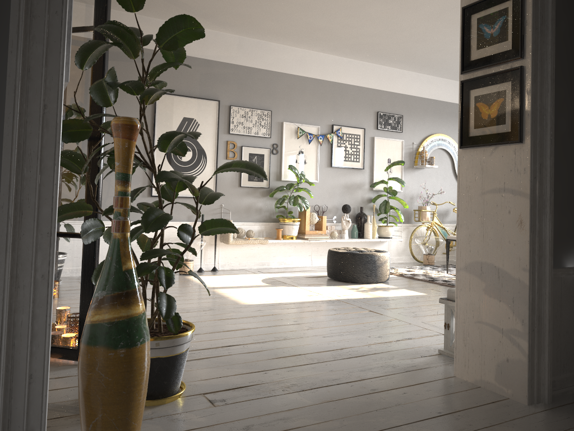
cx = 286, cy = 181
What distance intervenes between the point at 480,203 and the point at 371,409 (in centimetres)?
111

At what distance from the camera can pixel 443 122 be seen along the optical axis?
322 inches

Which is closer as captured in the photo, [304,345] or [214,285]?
[304,345]

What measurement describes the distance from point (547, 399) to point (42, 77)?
2.39 m

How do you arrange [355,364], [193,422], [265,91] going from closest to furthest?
[193,422], [355,364], [265,91]

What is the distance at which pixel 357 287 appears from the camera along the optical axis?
205 inches

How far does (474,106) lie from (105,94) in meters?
1.77

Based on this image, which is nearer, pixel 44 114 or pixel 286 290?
pixel 44 114

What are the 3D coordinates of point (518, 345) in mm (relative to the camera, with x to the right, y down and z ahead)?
(1056, 748, 2260)

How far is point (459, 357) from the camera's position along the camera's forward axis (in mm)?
2548

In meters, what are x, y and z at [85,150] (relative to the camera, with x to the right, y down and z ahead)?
(-1.07, -0.16, 2.64)

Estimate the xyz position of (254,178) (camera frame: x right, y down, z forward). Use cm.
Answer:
(-42, -4, 646)

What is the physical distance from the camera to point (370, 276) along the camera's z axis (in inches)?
215

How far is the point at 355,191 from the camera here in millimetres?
7266

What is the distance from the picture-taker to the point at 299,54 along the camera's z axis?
685cm

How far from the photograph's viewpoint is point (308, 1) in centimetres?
525

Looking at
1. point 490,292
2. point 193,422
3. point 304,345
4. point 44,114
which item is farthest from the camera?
point 304,345

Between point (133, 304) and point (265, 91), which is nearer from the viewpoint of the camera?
point (133, 304)

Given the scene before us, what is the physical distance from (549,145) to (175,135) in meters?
1.70

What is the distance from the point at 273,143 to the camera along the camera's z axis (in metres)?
6.62

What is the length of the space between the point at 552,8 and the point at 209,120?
14.6 ft

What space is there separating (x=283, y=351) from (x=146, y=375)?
1.47 m

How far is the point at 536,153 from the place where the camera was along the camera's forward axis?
2.27 metres
